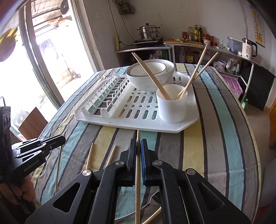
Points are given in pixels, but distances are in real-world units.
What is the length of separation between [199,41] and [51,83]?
1785 millimetres

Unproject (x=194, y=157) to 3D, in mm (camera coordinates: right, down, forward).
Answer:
(111, 80, 172)

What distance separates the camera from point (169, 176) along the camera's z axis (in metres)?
0.062

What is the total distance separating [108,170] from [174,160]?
15.0cm

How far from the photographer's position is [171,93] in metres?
0.231

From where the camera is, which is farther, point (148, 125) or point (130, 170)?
point (148, 125)

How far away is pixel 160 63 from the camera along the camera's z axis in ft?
1.061

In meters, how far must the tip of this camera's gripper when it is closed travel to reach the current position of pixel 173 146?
0.104

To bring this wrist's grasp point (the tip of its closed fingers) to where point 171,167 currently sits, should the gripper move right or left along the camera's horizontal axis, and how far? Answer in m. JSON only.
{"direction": "right", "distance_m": 0.025}

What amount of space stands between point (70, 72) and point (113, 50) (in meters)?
2.895

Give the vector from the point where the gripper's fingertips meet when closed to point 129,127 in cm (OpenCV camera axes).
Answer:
(-2.0, -1.0, 11.1)

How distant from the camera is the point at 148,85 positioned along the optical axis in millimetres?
283

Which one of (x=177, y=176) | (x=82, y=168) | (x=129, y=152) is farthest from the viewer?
(x=82, y=168)

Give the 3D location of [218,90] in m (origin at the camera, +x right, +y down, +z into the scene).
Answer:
(0.287, -0.089, 0.288)

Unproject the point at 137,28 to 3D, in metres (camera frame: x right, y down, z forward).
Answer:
(0.003, -1.335, 1.224)

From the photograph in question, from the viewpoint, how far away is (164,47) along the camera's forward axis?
0.932m

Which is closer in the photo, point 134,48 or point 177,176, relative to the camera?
point 177,176

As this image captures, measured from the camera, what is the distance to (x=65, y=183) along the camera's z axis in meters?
0.170

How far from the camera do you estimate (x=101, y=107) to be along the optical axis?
1.077 ft

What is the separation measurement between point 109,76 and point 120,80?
0.412 feet

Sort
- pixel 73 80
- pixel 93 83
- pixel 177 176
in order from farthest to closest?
pixel 73 80, pixel 93 83, pixel 177 176

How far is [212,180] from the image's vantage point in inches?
5.07

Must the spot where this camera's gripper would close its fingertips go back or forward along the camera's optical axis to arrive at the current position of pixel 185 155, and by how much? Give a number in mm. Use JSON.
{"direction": "forward", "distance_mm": 51}

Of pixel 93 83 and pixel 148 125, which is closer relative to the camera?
pixel 148 125

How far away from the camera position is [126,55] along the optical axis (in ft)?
4.405

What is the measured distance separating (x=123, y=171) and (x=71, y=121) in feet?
1.119

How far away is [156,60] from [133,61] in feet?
3.758
